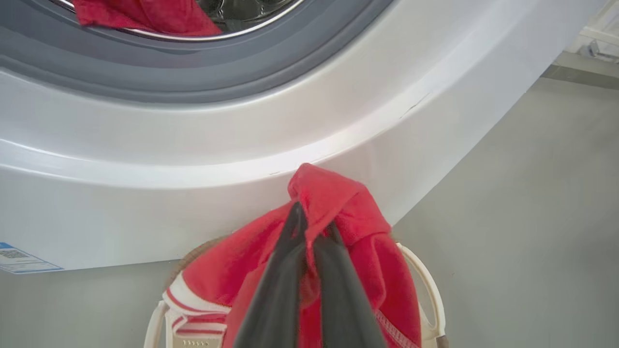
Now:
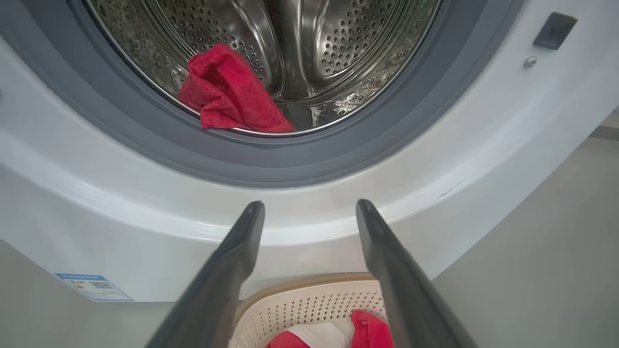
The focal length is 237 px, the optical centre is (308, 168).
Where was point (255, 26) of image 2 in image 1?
out of view
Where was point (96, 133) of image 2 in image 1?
out of view
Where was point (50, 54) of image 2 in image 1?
out of view
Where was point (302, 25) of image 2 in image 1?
out of view
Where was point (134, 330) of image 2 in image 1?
[68, 302]
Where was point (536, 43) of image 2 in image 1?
out of view
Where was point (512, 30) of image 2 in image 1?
out of view
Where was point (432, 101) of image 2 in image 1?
out of view
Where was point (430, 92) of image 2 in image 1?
out of view
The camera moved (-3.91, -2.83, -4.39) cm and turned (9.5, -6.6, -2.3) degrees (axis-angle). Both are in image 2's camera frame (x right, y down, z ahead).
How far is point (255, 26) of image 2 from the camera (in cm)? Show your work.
Match in image 1: out of view, so can't triangulate
Estimated depth ~ 41.9 cm
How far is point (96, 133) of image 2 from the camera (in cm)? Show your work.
Match in image 1: out of view, so can't triangulate
Estimated depth ~ 18.9 cm
